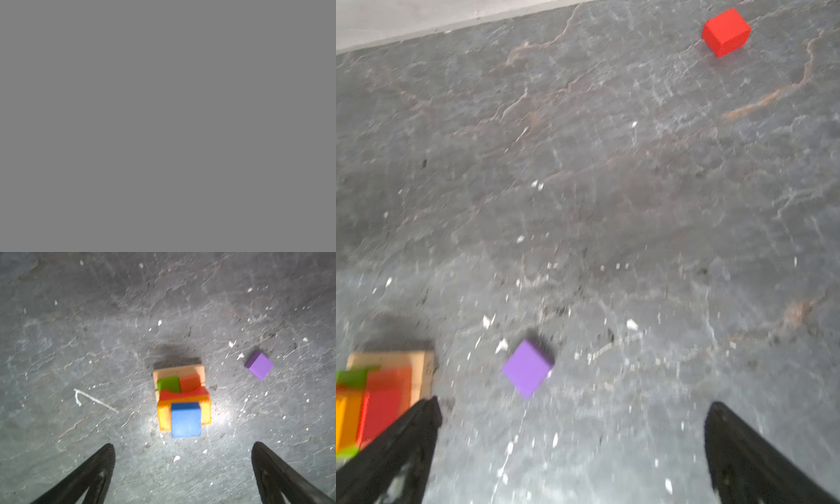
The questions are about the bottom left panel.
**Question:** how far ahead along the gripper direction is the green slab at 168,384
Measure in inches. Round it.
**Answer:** Roughly 4 inches

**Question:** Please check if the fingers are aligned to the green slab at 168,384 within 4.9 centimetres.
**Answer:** Yep

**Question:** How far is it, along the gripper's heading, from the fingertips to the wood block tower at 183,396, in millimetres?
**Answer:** Roughly 75 millimetres

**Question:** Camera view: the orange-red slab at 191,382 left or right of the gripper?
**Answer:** Right

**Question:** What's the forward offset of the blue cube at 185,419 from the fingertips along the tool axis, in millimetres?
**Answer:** Roughly 43 millimetres

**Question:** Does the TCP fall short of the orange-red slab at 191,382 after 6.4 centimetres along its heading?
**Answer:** Yep

